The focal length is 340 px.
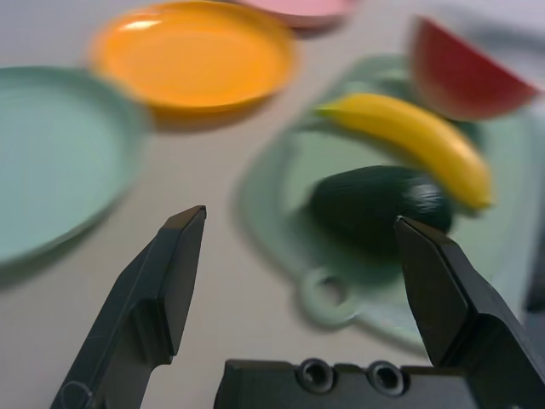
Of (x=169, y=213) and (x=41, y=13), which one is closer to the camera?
(x=169, y=213)

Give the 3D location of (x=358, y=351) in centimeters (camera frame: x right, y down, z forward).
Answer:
(5.1, 8.6, 19.8)

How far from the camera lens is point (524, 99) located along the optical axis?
0.852ft

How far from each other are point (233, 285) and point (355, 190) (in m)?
0.10

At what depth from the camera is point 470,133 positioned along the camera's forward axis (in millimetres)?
322

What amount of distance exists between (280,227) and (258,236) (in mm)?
18

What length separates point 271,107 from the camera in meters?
0.33

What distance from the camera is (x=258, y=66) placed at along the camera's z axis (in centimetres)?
35.4

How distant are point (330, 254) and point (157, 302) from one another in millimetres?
171

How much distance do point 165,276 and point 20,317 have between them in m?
0.17

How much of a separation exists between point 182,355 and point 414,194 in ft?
0.53

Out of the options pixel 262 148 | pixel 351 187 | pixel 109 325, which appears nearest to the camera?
pixel 109 325

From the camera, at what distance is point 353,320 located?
0.688ft

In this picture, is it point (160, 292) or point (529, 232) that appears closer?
point (160, 292)

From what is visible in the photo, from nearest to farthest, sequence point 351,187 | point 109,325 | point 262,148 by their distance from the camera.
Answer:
1. point 109,325
2. point 351,187
3. point 262,148

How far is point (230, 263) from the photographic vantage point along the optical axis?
0.744 feet

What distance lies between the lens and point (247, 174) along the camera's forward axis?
276 millimetres

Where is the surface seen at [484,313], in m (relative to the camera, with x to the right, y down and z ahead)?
(0.048, 0.024, 0.076)

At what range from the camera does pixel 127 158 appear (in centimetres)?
26.3

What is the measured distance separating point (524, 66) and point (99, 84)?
474 millimetres

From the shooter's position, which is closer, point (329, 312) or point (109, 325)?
point (109, 325)

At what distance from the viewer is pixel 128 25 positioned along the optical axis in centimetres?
35.6

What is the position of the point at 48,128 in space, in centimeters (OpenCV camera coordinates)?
(-19.0, -6.6, 28.3)
